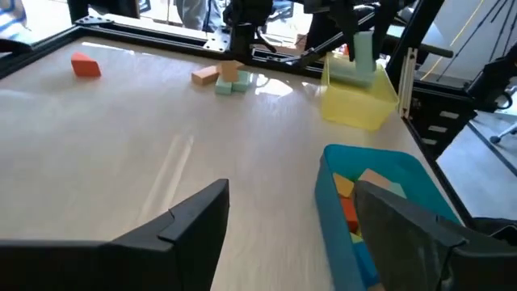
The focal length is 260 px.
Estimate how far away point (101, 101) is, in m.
0.431
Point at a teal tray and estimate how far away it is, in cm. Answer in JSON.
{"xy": [345, 160], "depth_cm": 34.0}
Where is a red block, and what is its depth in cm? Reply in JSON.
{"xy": [85, 65], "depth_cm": 46.5}
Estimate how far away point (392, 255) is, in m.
0.077
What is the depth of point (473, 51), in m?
2.912
